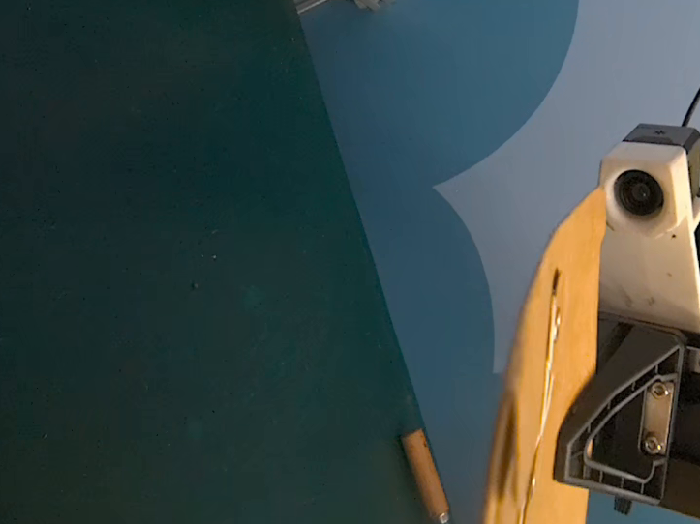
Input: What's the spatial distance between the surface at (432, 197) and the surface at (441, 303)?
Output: 4.4in
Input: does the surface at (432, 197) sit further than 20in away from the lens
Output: yep
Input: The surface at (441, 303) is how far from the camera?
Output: 28.7in
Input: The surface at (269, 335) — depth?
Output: 20.4in
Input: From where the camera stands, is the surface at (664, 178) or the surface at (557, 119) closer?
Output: the surface at (664, 178)
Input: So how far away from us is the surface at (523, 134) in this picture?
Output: 26.5in
